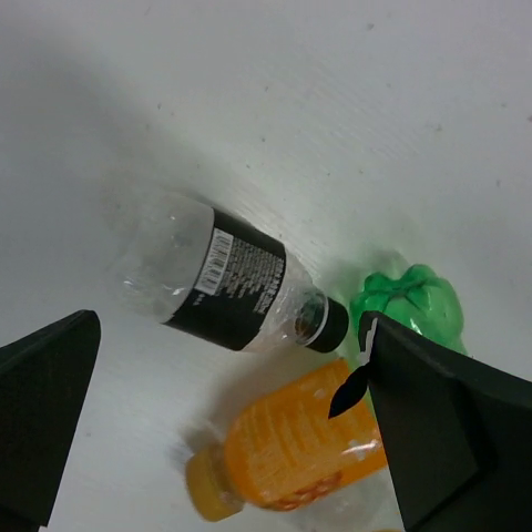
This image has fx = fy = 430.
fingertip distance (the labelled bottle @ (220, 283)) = 1.9 inches.
